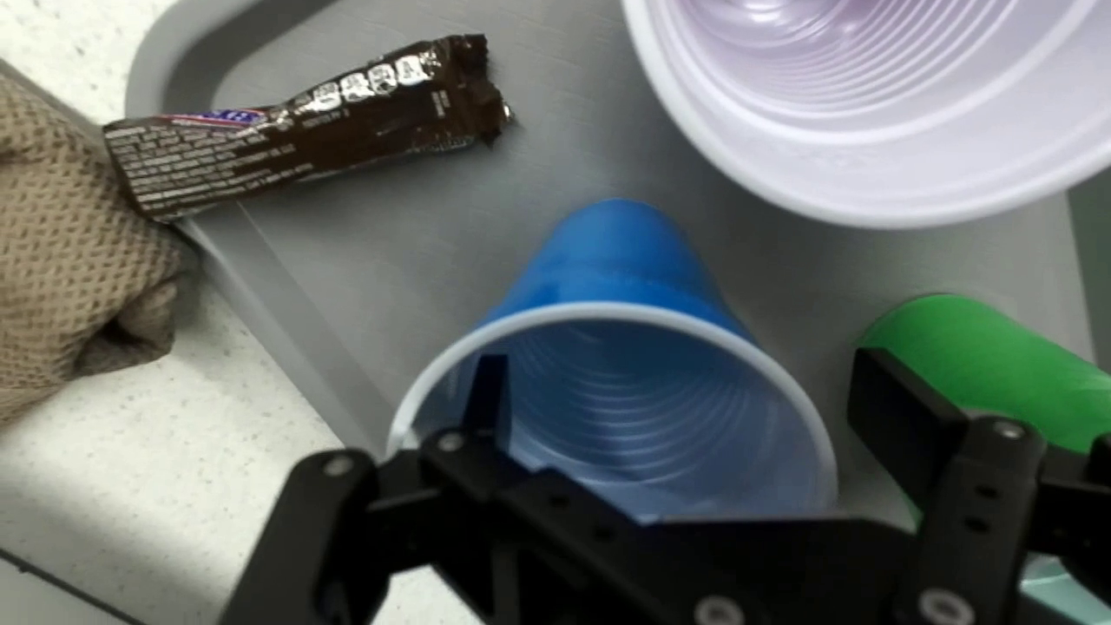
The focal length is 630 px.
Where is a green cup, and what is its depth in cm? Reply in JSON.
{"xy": [997, 364], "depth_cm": 18.7}
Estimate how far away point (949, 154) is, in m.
0.114
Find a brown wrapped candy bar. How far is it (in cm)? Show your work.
Location: (321, 121)
Edges: (120, 176), (490, 82)
Span in the image = sqrt((490 - 120)**2 + (176 - 82)**2) = 382 px
Physical span ~ 12.0 cm
Depth = focal length * physical span / span in the image = 630 * 12.0 / 382 = 19.8 cm
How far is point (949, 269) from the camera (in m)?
0.232
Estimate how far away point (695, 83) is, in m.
0.116
